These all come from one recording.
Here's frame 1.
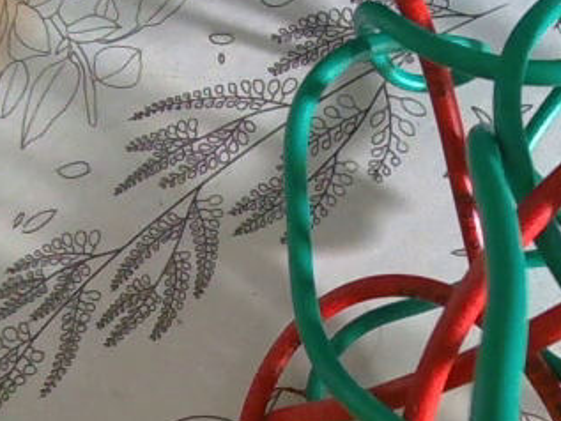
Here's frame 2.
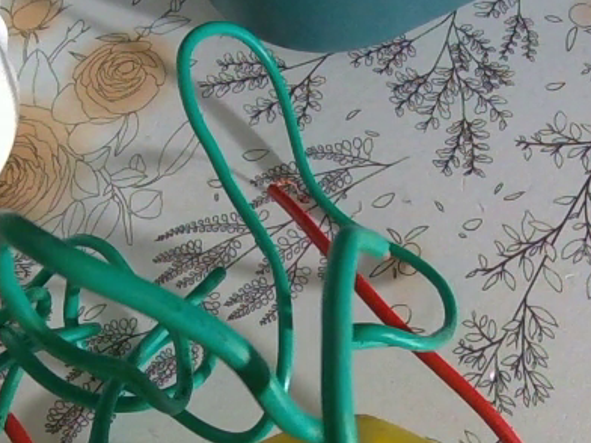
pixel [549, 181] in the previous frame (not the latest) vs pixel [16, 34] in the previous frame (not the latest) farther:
pixel [16, 34] in the previous frame (not the latest)
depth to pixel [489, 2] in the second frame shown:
0.175 metres
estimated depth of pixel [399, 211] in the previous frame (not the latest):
0.113 metres
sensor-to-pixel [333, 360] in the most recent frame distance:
0.066 metres
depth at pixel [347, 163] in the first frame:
0.117 metres
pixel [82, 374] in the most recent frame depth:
0.142 metres
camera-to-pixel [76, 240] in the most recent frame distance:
0.154 metres
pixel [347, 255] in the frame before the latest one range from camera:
0.112 metres
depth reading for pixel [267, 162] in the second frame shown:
0.160 metres
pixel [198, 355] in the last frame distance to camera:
0.141 metres
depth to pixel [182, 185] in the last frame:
0.159 metres
